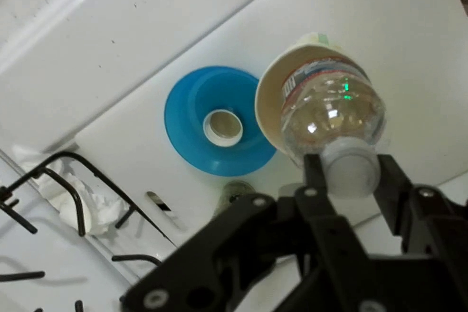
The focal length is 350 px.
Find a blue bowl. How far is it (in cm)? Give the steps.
Position in the image: (190, 112)
Edges: (202, 68), (229, 177)
Size in pixels = sqrt((229 - 202)^2 + (177 - 68)^2) = 112 px
Actual size ≈ 11.8 cm
Distance from the camera = focal length * actual size / size in pixels = 350 * 11.8 / 112 = 36.9 cm
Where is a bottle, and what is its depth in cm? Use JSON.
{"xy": [333, 105], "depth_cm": 18.1}
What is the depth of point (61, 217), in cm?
45.9
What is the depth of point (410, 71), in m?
0.364
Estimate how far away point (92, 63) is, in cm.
38.5
